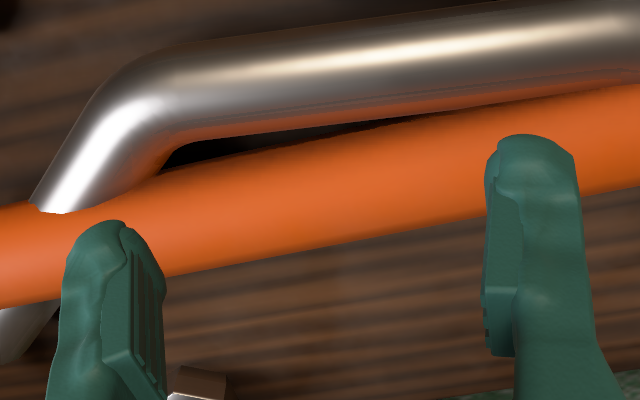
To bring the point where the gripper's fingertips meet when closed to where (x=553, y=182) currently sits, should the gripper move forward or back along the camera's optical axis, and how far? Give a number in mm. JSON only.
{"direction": "back", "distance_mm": 25}

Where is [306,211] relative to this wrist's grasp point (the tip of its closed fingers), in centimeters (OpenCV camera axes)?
(-0.4, 0.0, 7.8)

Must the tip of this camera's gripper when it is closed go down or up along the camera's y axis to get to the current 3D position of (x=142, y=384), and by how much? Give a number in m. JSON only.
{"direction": "down", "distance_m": 0.028}

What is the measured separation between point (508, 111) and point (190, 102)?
0.363ft

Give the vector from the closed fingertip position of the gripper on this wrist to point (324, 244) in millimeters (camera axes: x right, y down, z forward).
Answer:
(3, 13, 95)

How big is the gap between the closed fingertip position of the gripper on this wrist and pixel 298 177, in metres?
0.080

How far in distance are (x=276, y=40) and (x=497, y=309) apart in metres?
0.134

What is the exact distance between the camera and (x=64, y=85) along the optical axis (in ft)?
0.736

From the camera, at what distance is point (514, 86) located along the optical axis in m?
0.188

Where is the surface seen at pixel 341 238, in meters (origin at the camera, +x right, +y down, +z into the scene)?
(0.008, 0.015, 0.213)

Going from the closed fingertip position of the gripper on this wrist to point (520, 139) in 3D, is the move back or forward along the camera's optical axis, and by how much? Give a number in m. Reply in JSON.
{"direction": "back", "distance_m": 0.019}

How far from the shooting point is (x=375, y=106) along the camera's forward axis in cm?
19.3

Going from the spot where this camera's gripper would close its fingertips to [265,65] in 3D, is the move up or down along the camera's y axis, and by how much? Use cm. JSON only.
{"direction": "up", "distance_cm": 4.9}

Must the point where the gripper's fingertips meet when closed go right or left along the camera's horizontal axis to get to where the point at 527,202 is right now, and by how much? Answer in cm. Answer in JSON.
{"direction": "right", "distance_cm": 3.7}

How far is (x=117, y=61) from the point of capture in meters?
0.219

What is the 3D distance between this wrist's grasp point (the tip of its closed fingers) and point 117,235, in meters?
0.041

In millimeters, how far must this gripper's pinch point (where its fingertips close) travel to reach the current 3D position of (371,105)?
81

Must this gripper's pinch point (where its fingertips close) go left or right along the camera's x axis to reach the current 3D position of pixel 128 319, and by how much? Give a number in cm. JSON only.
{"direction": "left", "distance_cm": 3.2}

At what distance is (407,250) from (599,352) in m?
0.203

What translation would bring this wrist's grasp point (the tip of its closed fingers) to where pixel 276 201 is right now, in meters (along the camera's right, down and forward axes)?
(-0.014, -0.003, 0.079)
